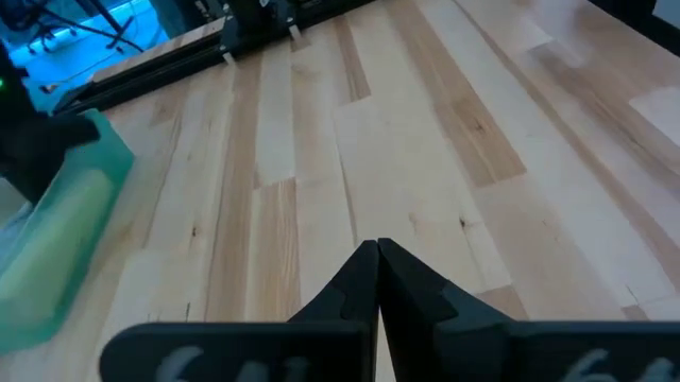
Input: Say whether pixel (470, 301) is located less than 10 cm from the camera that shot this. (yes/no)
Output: yes
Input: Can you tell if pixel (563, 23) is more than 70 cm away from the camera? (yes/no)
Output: no
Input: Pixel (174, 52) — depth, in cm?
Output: 55.9
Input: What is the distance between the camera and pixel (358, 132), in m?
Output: 0.327
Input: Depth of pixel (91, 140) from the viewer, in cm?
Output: 33.0
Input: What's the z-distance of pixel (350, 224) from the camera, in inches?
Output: 10.4
